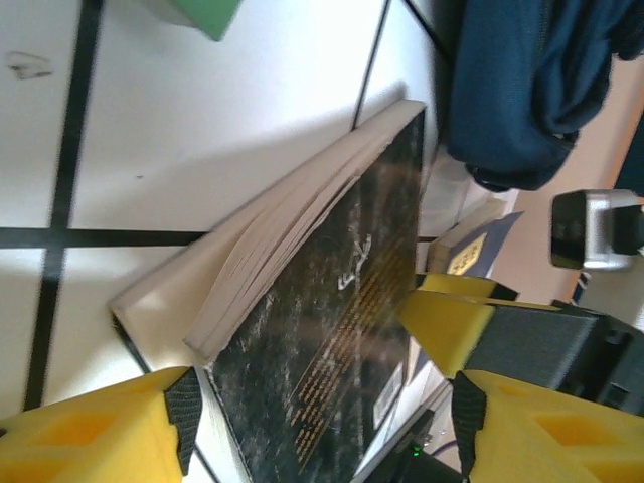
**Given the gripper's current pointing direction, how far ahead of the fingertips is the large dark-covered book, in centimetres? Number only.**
3.5

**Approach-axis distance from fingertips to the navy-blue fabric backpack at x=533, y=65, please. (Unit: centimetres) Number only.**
10.6

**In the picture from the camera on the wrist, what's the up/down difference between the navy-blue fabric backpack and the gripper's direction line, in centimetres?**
6.6 up

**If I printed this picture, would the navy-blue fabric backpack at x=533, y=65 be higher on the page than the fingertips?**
yes

